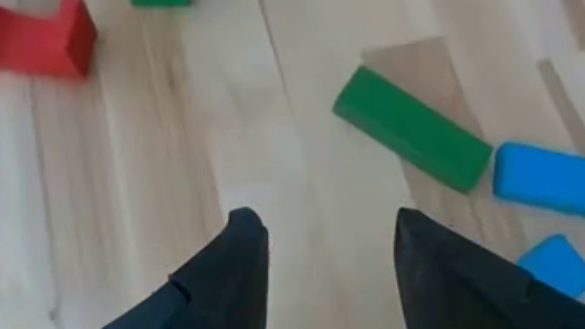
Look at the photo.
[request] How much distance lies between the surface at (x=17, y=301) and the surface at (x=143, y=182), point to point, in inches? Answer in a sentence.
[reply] I get 2.8 inches.
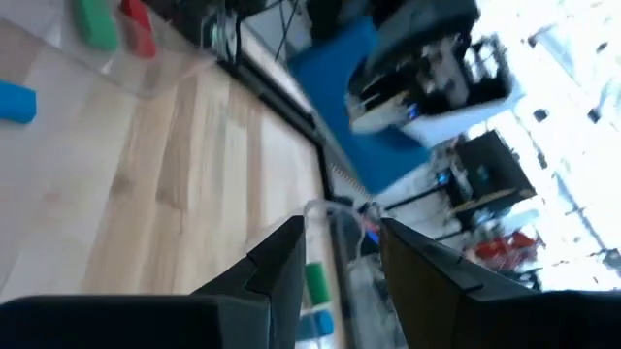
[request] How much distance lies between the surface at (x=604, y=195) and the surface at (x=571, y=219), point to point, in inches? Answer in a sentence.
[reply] I get 15.7 inches.
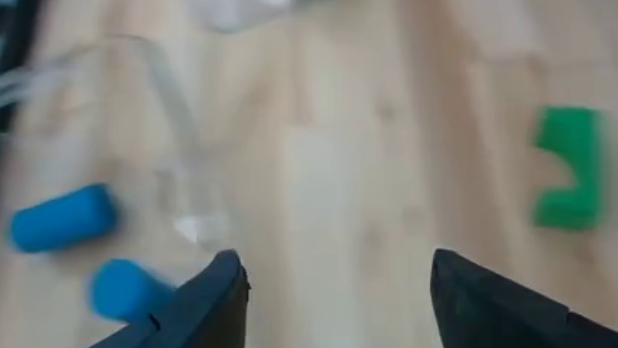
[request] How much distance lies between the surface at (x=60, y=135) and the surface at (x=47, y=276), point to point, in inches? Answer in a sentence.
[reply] I get 4.6 inches.
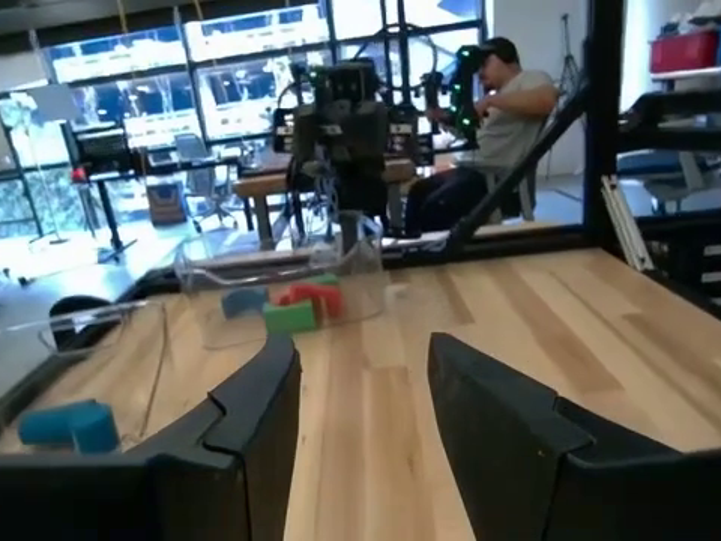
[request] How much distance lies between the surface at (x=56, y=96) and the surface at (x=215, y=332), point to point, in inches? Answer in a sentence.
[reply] I get 168.5 inches.
